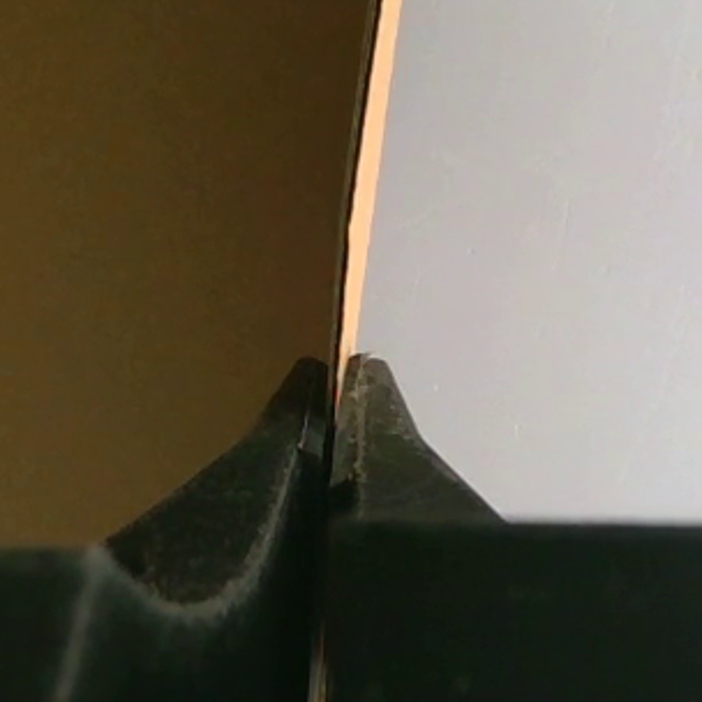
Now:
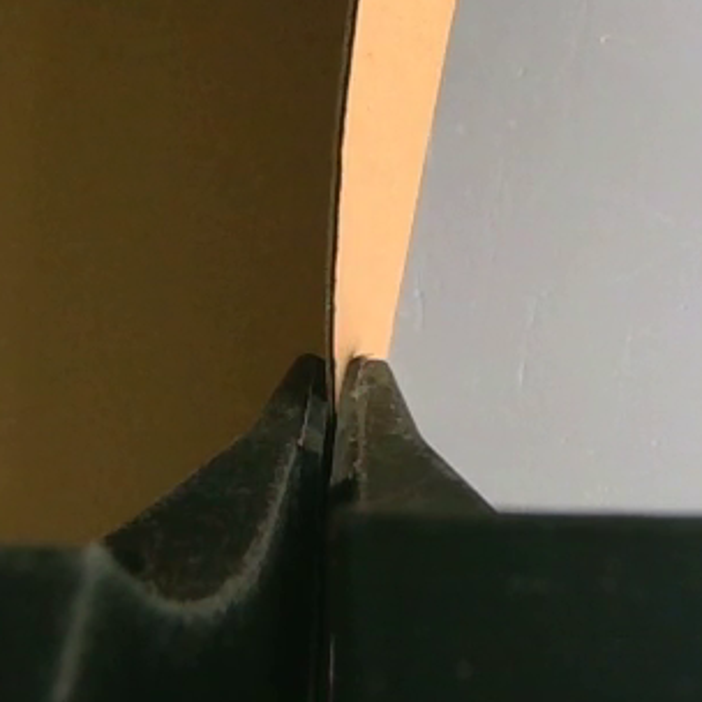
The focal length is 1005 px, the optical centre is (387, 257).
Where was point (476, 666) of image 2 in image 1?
on the gripper
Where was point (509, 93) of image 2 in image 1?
hidden
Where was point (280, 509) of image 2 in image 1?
on the gripper
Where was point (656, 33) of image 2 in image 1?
out of view
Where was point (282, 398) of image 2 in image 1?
on the gripper
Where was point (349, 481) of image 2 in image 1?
on the gripper
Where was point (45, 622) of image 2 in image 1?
on the gripper
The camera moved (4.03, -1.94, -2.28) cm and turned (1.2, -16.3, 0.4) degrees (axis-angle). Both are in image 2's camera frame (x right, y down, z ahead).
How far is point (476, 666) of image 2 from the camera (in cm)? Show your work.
Same point in image 1: it moves with the camera, so can't triangulate
Estimated depth ~ 3.1 cm
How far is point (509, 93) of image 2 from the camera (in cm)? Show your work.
Same point in image 1: hidden, so can't triangulate
Estimated depth ~ 55.0 cm
